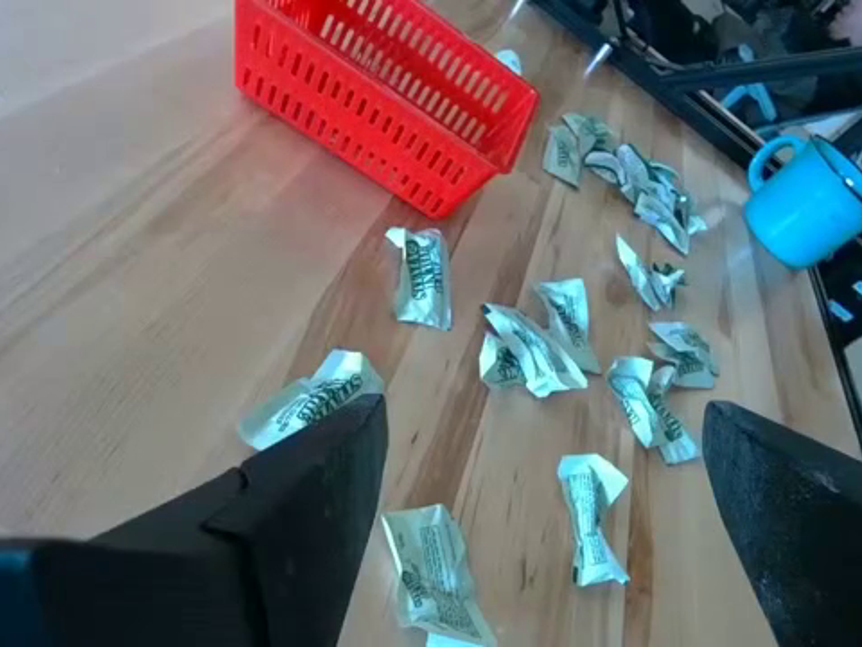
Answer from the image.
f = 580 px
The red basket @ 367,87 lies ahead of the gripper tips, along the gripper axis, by 20 cm.
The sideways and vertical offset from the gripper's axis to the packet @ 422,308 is 5 cm to the left and 3 cm down.
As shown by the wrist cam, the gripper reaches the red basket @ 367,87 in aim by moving up.
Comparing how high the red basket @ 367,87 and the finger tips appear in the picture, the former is higher.
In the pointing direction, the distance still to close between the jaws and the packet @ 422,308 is 17 cm.
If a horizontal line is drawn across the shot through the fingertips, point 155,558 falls below it.
